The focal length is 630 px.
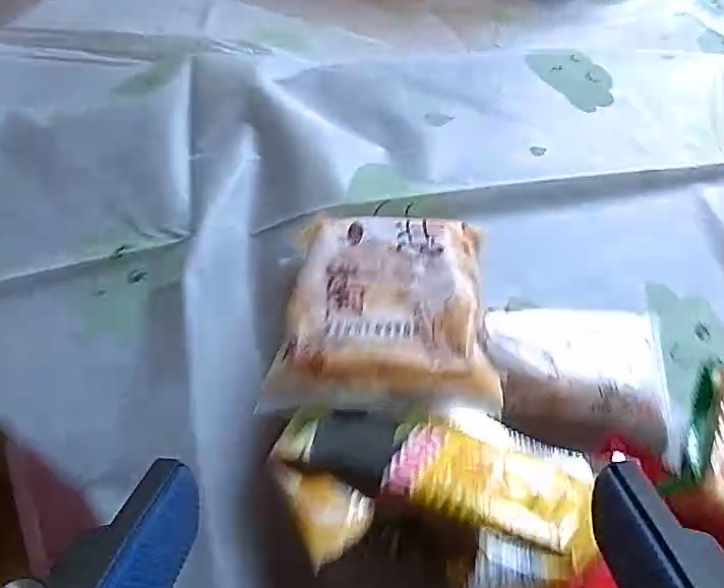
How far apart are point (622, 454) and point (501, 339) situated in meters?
0.060

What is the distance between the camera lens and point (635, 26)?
21.52 inches

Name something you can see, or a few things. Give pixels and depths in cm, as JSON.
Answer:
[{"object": "tan pastry pack", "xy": [383, 312], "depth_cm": 20.1}]

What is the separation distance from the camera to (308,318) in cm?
20.1

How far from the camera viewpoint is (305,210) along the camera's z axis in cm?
25.9

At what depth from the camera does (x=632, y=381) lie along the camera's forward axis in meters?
0.205

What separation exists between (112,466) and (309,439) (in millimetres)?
80

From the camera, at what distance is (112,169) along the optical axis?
0.929 ft

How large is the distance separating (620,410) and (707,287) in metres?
0.085

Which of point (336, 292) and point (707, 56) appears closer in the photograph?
point (336, 292)

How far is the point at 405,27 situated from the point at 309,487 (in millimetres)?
576

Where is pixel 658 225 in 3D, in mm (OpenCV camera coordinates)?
(133, -31, 260)

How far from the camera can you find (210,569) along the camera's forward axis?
18.5 centimetres

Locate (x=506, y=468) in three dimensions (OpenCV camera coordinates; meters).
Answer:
(0.041, 0.050, 0.171)

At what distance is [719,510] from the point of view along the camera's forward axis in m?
0.166

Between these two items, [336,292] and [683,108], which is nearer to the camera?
[336,292]

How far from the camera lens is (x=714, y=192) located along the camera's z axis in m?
0.271

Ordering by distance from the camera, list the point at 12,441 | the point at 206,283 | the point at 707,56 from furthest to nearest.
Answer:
1. the point at 707,56
2. the point at 206,283
3. the point at 12,441
